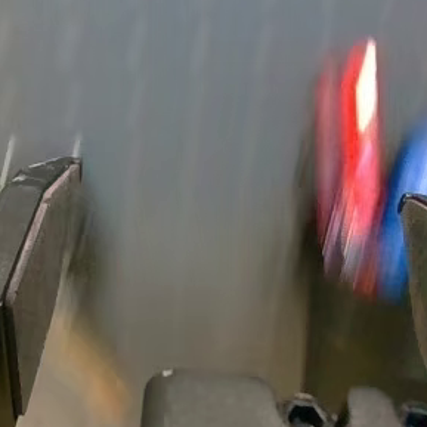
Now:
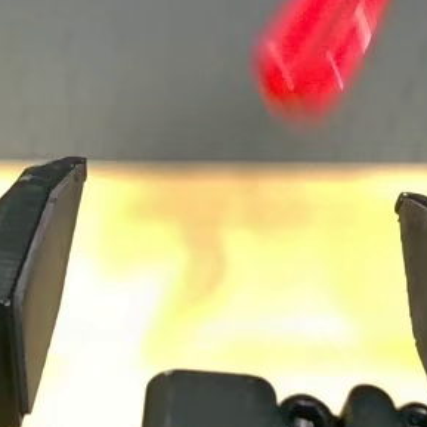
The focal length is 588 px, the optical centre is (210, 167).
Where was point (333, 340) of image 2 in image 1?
out of view
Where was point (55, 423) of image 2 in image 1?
out of view
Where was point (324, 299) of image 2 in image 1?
out of view
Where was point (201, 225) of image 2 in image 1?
out of view
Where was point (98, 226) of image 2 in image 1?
out of view
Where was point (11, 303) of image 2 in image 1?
on the gripper
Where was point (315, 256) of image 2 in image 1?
out of view
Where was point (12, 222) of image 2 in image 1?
on the gripper
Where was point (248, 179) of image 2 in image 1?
out of view
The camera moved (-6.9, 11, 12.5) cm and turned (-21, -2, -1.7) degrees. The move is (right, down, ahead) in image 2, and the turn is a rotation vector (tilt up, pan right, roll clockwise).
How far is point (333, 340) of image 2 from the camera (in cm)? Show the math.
Same point in image 1: out of view, so can't triangulate
Depth ~ 25.9 cm
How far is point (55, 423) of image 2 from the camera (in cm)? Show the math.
Same point in image 1: out of view, so can't triangulate
Depth ~ 23.5 cm
